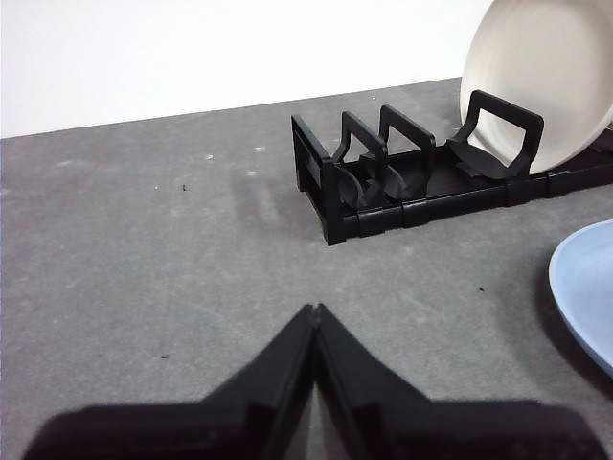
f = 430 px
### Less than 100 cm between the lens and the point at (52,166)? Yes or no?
Yes.

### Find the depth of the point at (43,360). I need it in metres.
0.285 m.

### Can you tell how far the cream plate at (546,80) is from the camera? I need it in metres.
0.412 m.

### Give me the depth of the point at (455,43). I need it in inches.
29.6 in.

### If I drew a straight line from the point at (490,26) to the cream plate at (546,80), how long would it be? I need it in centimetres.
8.9 cm.

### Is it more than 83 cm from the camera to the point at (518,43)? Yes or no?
No.

